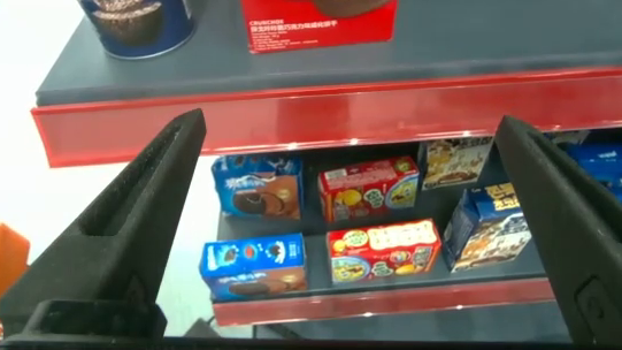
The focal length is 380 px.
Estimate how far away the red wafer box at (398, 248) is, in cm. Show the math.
True size ~ 15.2 cm
Edge pixels: (330, 258), (441, 243)
Apparent size = sqrt((441 - 330)**2 + (258 - 243)**2) = 112 px
Depth = focal length * true size / apparent size = 380 * 15.2 / 112 = 51.6 cm
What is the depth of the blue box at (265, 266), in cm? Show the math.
True size ~ 13.5 cm
Edge pixels: (200, 273), (303, 263)
Apparent size = sqrt((303 - 200)**2 + (273 - 263)**2) = 103 px
Depth = focal length * true size / apparent size = 380 * 13.5 / 103 = 49.8 cm
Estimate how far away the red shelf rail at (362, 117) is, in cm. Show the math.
True size ~ 4.0 cm
Edge pixels: (360, 84), (364, 143)
Apparent size = sqrt((364 - 360)**2 + (143 - 84)**2) = 59 px
Depth = focal length * true size / apparent size = 380 * 4.0 / 59 = 25.8 cm
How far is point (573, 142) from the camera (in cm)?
58.8
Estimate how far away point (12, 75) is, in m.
1.778
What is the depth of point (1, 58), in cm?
185.1
